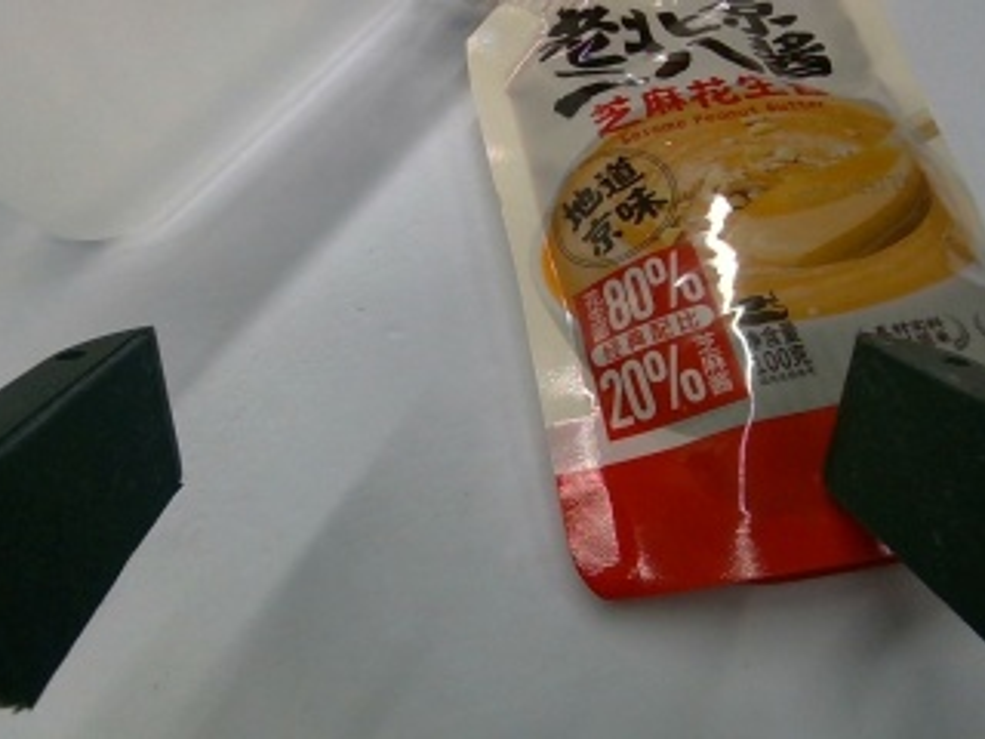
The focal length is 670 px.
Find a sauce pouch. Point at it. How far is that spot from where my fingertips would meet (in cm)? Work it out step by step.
Where the fingertips would meet: pixel (515, 381), depth: about 11.2 cm
Sauce pouch: pixel (740, 294), depth: about 10.9 cm
Forward = object depth - fingertip depth = 10.9 - 11.2 = -0.3 cm
Right of the fingertips: about 3.7 cm
Down from the fingertips: about -1.4 cm
Total distance = sqrt(forward^2 + right^2 + down^2) = sqrt((-0.3)^2 + 3.7^2 + (-1.4)^2) = 4.0 cm
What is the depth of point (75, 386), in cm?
7.2
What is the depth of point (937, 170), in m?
0.12
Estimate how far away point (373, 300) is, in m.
0.14
